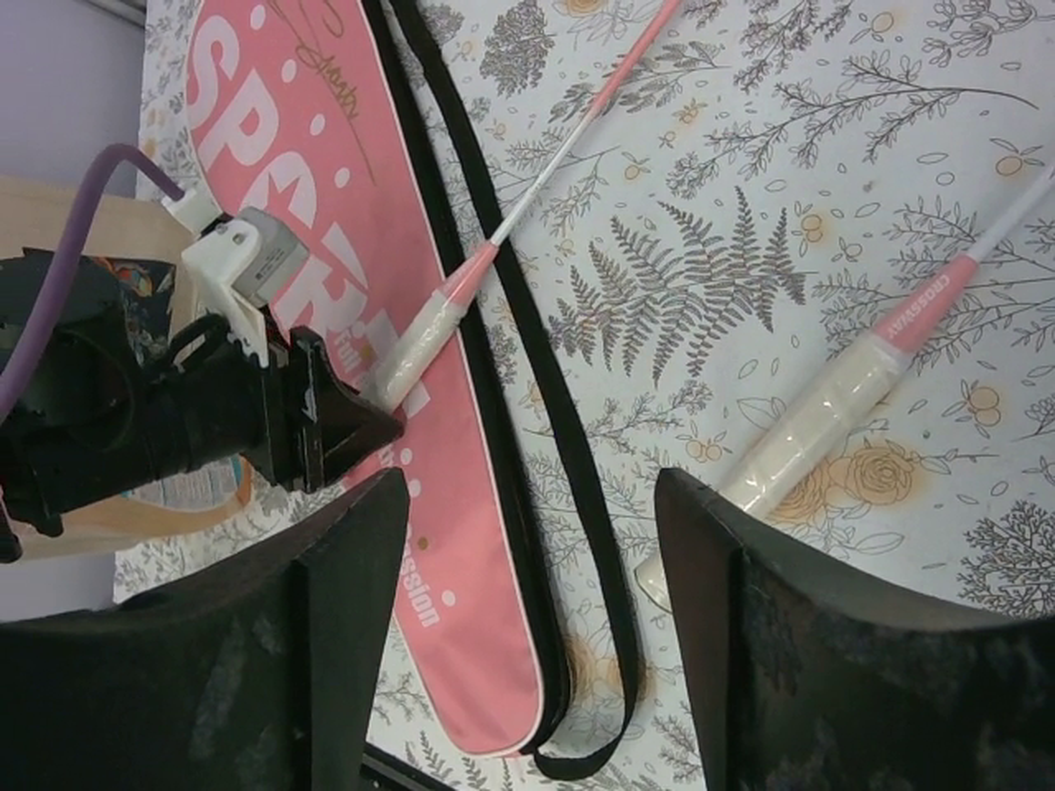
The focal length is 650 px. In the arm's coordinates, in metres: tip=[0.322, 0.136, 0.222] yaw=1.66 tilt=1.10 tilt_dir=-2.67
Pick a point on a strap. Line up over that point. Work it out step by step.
Strap: pixel (572, 444)
Where the gripper would land: (767, 477)
Offset right in the image ≈ -0.117 m
Offset up in the image ≈ 0.019 m
Image right, in the arm's axes = (cos(yaw), sin(yaw)) = (cos(1.66), sin(1.66)) = (-0.089, 0.996)
Image up, in the arm's axes = (-sin(yaw), cos(yaw)) = (-0.996, -0.089)
Move = offset right · image right + offset up · image up = -0.117 · (-0.089, 0.996) + 0.019 · (-0.996, -0.089) = (-0.009, -0.118) m
Goal = tip + move = (0.322, 0.136) + (-0.009, -0.118) = (0.313, 0.018) m
Length of the move = √((-0.009)² + (-0.118)²) = 0.118 m
Lined up before moving (within 0.02 m)? 0.118 ≥ 0.02, so no
